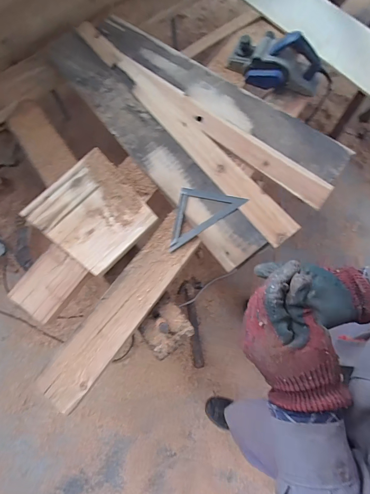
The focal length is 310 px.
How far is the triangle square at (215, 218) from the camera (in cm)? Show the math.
Edges: (181, 188), (248, 201)
Physical size ≈ 21.0 cm
Apparent size = √((248 - 181)² + (201 - 188)²) = 68 px
Distance from the camera = focal length × physical size / apparent size = 310 × 21.0 / 68 = 95.7 cm
